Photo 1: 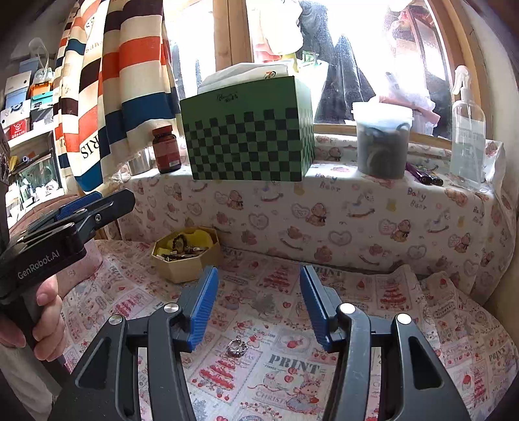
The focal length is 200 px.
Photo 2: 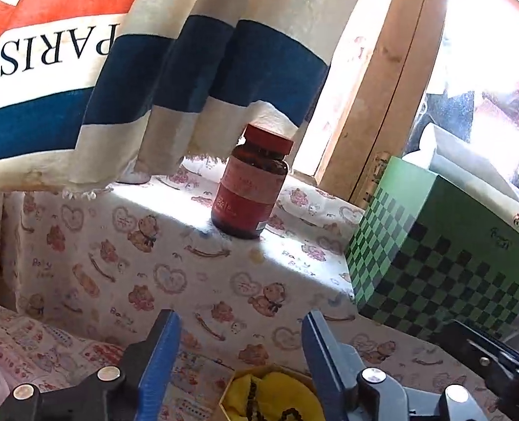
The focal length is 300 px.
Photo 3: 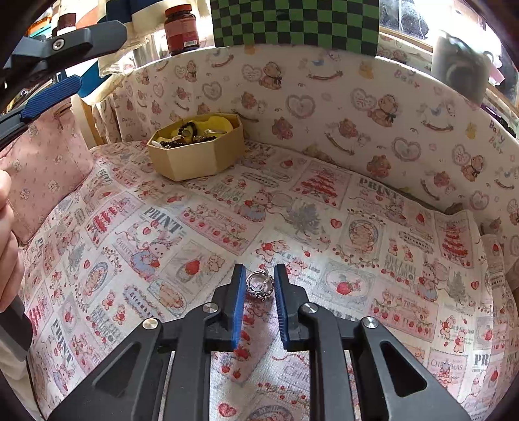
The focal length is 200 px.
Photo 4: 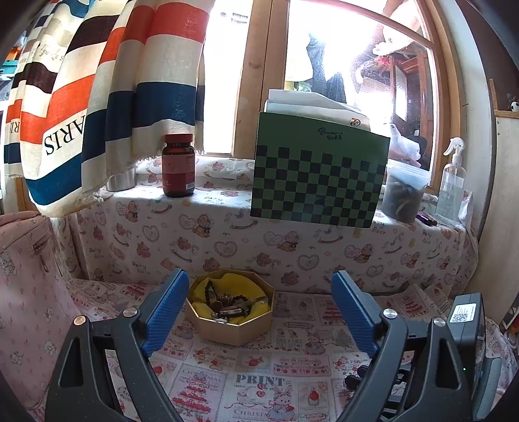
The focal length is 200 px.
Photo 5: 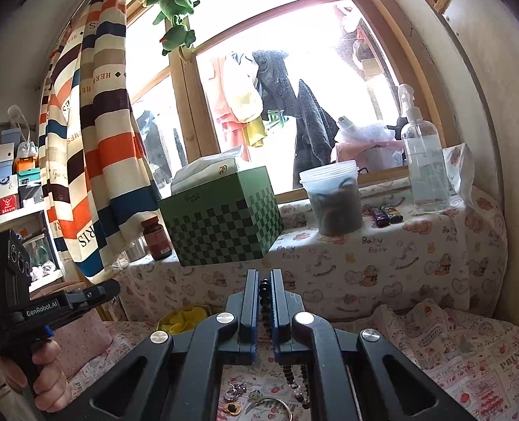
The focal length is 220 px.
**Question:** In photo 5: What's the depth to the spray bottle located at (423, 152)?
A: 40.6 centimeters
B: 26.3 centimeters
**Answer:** B

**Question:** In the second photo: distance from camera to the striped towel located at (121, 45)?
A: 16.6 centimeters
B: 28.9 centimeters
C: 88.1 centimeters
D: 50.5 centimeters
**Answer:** A

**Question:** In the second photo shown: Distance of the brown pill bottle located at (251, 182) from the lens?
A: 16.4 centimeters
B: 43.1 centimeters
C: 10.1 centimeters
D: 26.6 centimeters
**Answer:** D

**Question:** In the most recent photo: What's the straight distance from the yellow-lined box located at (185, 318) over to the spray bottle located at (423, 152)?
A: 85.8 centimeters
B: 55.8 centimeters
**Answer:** B

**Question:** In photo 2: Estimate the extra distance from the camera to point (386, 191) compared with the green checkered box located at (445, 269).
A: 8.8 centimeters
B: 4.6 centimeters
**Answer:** A

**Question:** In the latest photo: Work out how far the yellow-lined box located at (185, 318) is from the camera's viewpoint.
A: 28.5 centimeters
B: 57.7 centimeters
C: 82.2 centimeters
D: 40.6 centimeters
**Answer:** D

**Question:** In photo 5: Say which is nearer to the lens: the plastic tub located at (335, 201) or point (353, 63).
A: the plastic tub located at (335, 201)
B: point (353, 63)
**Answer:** A

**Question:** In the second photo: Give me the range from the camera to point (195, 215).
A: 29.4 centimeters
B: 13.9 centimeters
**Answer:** A

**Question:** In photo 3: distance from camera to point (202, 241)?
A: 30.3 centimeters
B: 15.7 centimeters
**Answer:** B

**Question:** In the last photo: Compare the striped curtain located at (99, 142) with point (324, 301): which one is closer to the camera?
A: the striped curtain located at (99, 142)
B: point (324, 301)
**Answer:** B

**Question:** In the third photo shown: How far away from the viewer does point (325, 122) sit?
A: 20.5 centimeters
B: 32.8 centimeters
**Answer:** A

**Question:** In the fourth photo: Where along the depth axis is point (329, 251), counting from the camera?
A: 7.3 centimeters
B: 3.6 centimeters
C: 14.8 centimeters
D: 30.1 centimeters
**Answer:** D

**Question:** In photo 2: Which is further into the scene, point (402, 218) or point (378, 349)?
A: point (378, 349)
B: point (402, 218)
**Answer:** A

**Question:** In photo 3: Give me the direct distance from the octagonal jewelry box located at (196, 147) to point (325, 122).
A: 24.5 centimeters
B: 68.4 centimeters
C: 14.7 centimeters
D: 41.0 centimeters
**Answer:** C

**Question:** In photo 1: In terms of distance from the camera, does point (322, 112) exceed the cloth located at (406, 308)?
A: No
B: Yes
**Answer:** B

